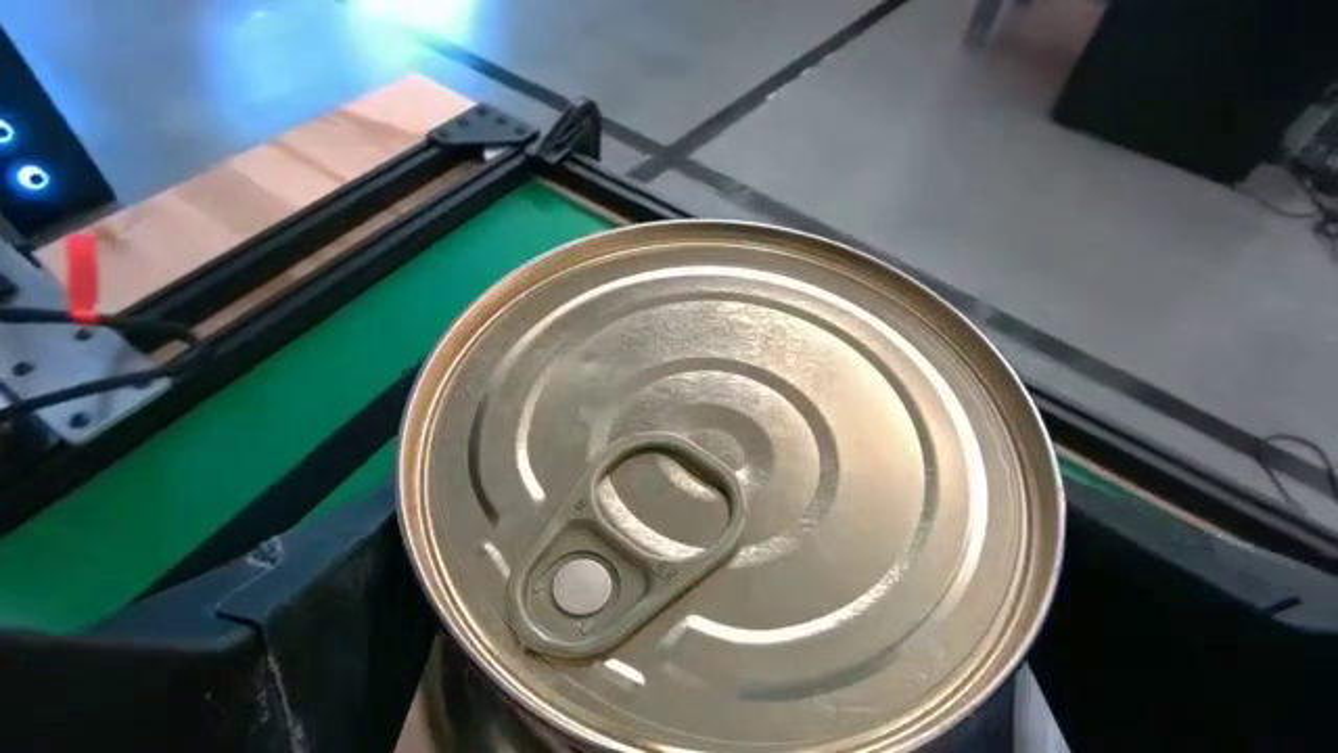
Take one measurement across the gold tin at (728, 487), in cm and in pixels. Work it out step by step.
Physical size ≈ 8.3 cm
Edge pixels: (400, 487), (1058, 487)
Apparent size = 1058 - 400 = 658 px
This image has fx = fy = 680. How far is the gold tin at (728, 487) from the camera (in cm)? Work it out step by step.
Depth = focal length · physical size / apparent size = 680 · 8.3 / 658 = 8.6 cm
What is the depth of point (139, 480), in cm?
34.6
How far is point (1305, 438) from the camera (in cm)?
151.1
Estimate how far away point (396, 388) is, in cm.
39.1
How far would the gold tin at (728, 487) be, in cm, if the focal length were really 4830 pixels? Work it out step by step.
Depth = focal length · physical size / apparent size = 4830 · 8.3 / 658 = 60.9 cm
